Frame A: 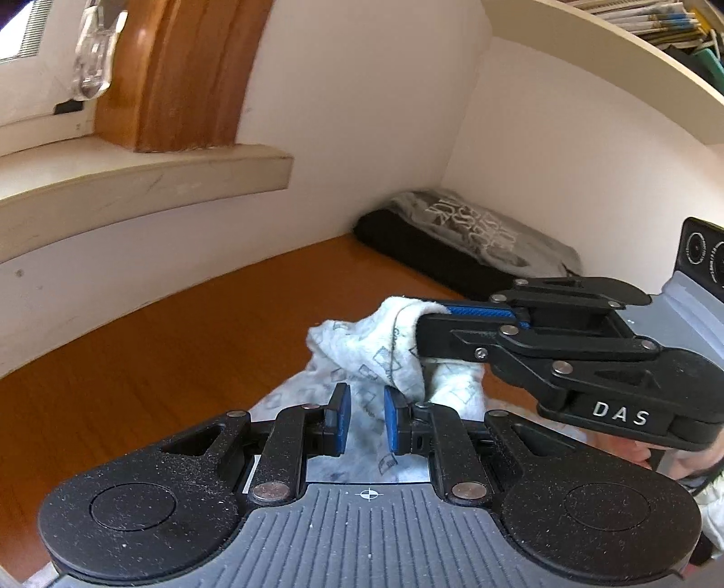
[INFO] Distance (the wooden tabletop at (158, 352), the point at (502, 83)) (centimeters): 74.9
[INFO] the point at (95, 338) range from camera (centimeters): 16.9
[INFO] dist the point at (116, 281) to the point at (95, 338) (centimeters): 4.1
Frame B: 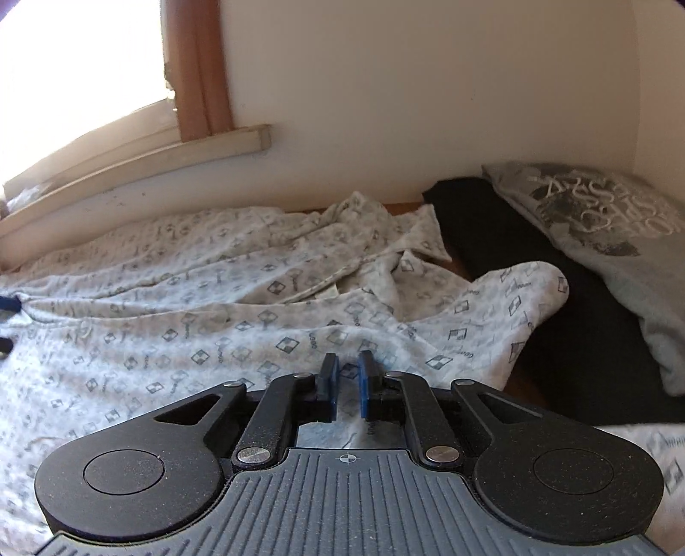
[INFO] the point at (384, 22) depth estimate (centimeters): 21.9
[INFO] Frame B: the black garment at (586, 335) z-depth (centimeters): 13.5
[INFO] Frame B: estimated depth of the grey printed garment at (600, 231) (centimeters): 20.1
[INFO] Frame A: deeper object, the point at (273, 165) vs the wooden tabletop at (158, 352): point at (273, 165)
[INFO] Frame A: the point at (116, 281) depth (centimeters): 17.6
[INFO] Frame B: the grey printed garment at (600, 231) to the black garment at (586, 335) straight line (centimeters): 12.5
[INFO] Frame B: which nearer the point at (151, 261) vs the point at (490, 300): point at (490, 300)
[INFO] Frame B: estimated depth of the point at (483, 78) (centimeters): 24.3
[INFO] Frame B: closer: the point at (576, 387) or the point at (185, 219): point at (576, 387)
